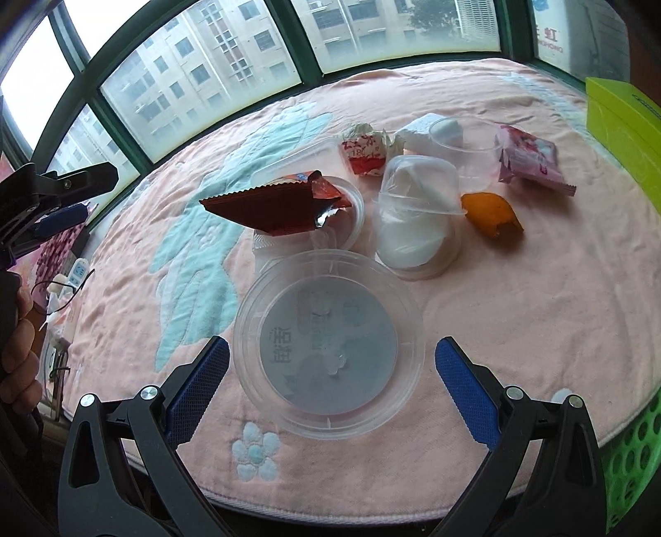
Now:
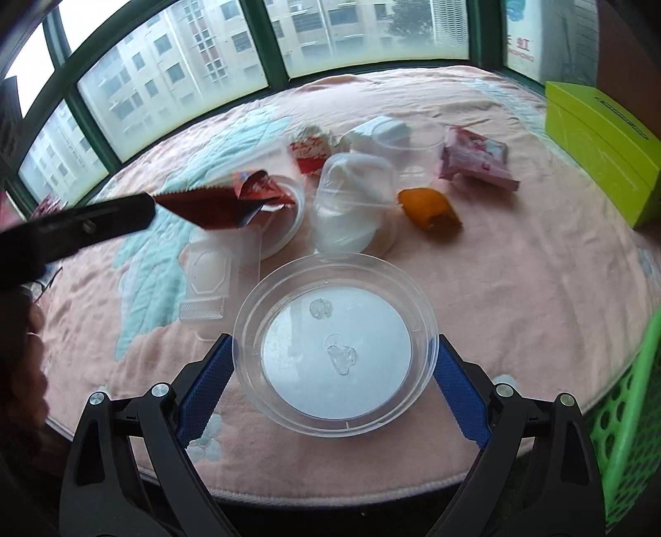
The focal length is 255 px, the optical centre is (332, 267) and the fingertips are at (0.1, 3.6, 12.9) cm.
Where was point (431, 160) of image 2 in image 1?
[489, 161]
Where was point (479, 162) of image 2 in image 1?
[536, 165]
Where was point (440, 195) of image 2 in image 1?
[503, 200]
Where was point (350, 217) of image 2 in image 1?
[417, 224]
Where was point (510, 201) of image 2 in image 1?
[566, 206]
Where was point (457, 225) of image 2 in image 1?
[519, 232]
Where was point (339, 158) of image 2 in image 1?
[402, 160]
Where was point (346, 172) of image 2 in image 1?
[413, 176]
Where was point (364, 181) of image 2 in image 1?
[430, 186]
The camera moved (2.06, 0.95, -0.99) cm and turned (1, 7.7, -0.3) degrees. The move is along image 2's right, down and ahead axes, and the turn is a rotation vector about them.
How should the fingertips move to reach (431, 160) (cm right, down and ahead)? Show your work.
Same point in image 1: (489, 161)
Lens distortion: too large to triangulate
Estimated depth ≈ 23.1 cm
Right of the camera ≈ 10.2 cm
Down from the camera ≈ -11.0 cm
From the fingertips = (right, down, depth) - fingertips = (10.2, -11.0, 23.1) - (0.1, 3.6, 12.9) = (10.1, -14.6, 10.2) cm
Is that point where the fingertips would close? no
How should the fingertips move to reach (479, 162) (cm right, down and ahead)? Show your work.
Same point in image 1: (536, 165)
Lens distortion: too large to triangulate
Estimated depth ≈ 17.5 cm
Right of the camera ≈ 12.3 cm
Down from the camera ≈ -8.8 cm
From the fingertips = (right, down, depth) - fingertips = (12.3, -8.8, 17.5) - (0.1, 3.6, 12.9) = (12.2, -12.4, 4.6) cm
Is that point where the fingertips would close? no
